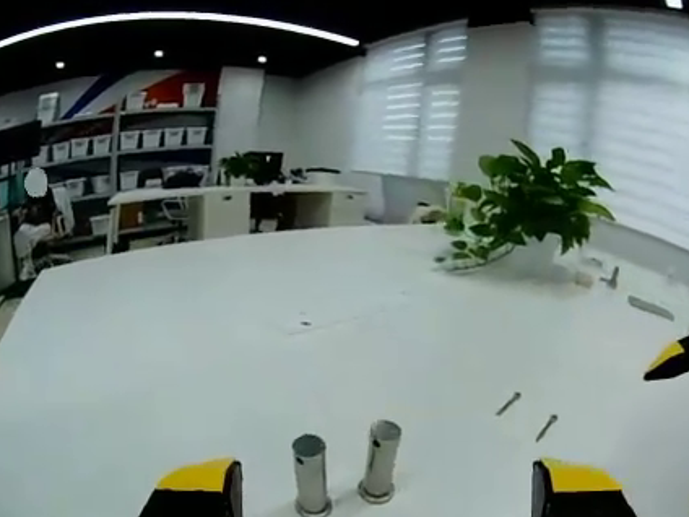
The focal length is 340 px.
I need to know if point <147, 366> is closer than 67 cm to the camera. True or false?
true
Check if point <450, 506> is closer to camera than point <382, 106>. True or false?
true
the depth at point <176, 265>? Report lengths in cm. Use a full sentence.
The depth at point <176, 265> is 67.6 cm.
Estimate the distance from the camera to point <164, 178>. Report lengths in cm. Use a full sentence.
Seen from the camera, point <164, 178> lies at a depth of 428.7 cm.
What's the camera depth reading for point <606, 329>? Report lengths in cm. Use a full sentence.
In camera coordinates, point <606, 329> has a depth of 51.1 cm.
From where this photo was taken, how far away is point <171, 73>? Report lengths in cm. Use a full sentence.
From the viewpoint of this photo, point <171, 73> is 403.9 cm away.
